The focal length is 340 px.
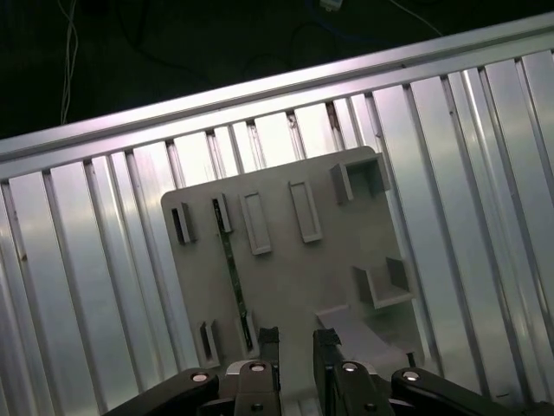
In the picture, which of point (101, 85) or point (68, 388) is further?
point (101, 85)

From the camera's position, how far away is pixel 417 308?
1.085 feet

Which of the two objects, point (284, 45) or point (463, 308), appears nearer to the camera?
point (463, 308)

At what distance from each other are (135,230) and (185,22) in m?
1.090

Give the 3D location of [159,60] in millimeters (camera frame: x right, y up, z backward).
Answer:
(-400, 518, -1159)

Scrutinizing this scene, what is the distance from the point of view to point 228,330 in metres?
0.315

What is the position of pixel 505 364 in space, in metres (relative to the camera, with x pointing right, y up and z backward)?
(0.224, -0.149, -0.331)

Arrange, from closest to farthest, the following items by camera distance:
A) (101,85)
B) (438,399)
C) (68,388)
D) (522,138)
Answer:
(438,399) → (68,388) → (522,138) → (101,85)

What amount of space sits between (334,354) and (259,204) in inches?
7.70

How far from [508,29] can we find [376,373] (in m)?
0.384

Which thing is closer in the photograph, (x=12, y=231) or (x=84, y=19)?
(x=12, y=231)

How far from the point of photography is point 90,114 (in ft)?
3.762

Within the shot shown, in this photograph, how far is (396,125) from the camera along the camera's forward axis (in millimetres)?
336

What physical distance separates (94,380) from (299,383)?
19.3 centimetres

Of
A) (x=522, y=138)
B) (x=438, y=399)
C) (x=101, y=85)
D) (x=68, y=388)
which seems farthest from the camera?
(x=101, y=85)

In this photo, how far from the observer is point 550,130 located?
34.1 centimetres

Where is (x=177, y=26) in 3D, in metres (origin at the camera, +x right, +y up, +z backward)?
(-0.343, 0.637, -1.164)

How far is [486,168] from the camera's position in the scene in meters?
0.338

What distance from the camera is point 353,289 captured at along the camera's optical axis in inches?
12.63

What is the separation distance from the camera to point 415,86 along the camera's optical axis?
337mm

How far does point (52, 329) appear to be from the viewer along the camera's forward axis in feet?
1.042

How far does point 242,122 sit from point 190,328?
0.662 feet

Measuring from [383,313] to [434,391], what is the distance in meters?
0.229
